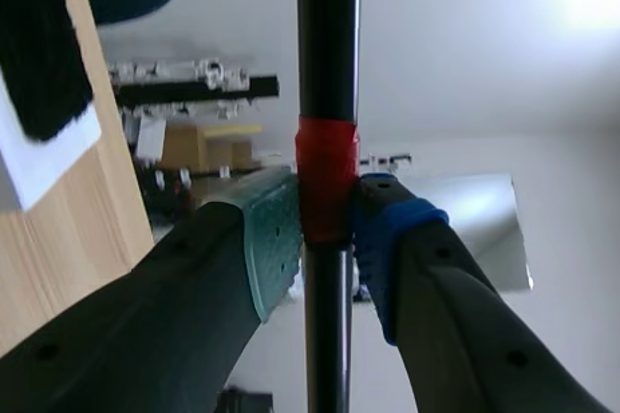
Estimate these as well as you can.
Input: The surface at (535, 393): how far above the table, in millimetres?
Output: 261
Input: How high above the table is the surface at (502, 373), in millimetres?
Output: 258
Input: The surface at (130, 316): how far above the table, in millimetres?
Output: 212
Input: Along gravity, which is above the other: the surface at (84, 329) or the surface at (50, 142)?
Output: surface at (84, 329)
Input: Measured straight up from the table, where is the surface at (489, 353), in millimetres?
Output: 257
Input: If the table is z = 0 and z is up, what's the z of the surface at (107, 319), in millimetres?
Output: 210
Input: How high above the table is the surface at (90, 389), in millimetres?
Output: 211
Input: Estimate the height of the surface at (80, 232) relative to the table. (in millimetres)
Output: 0
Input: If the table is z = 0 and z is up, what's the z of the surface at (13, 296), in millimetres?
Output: 0
